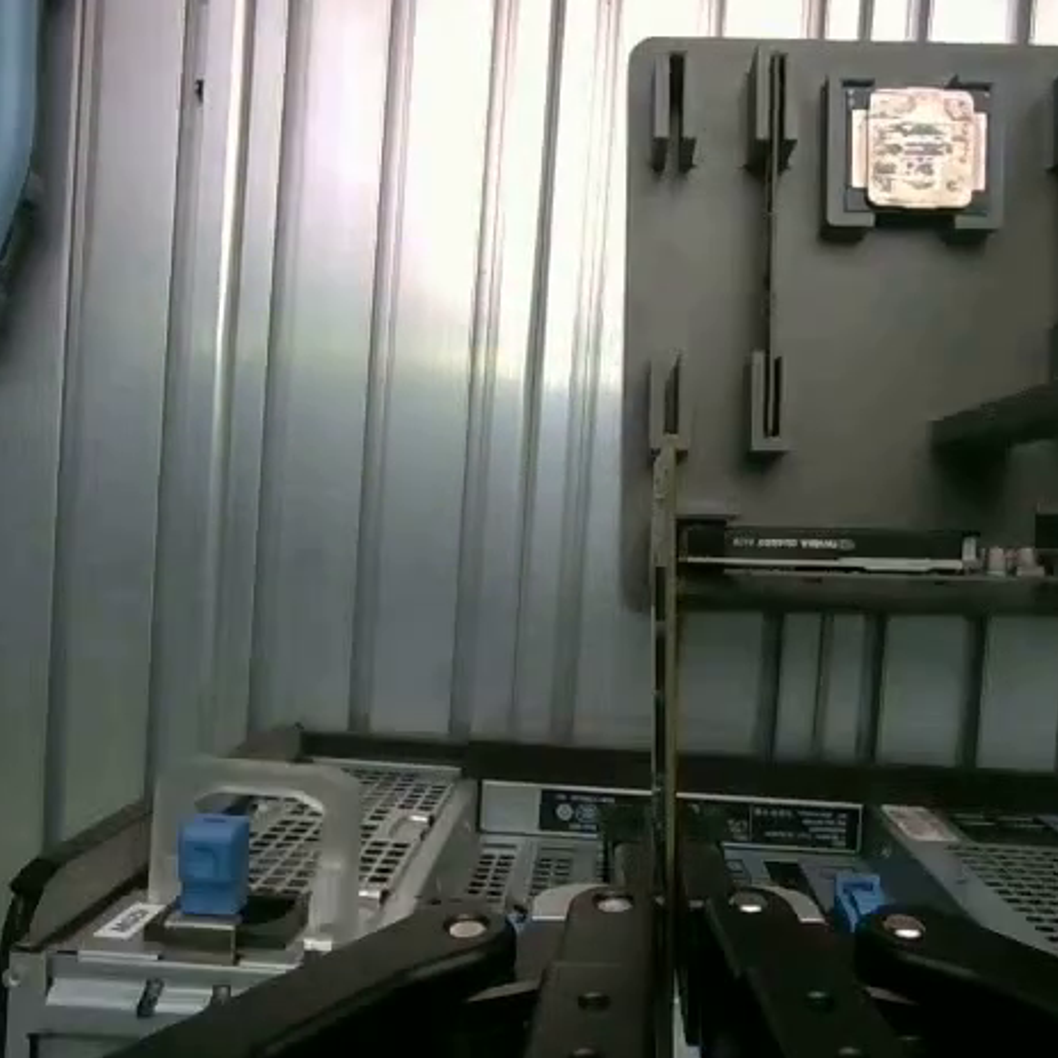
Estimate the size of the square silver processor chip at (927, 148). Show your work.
Physical span ≈ 4.8 cm
Opposite edges: (853, 148), (983, 148)
Span in pixels = 983 − 853 = 130 px
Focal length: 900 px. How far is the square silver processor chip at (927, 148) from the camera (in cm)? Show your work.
Depth = focal length × physical span / span in pixels = 900 × 4.8 / 130 = 33.2 cm
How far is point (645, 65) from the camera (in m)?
0.34
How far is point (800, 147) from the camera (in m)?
0.34
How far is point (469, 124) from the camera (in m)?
0.34
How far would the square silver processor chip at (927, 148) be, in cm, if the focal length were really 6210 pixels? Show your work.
Depth = focal length × physical span / span in pixels = 6210 × 4.8 / 130 = 229.3 cm
